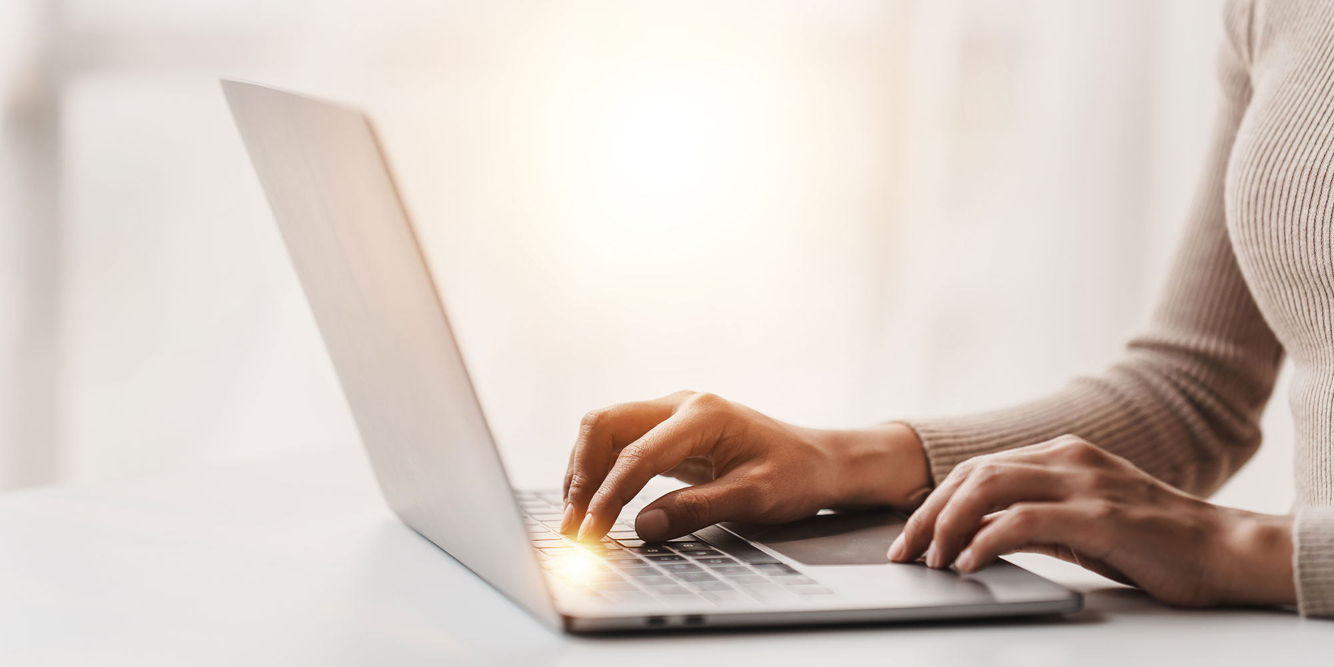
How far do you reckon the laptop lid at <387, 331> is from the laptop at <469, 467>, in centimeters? 6.5
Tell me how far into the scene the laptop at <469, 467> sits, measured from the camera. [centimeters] 46.0
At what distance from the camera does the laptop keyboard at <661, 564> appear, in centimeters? 52.2
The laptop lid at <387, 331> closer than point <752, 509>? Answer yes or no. Yes
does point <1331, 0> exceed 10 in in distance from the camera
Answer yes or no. Yes
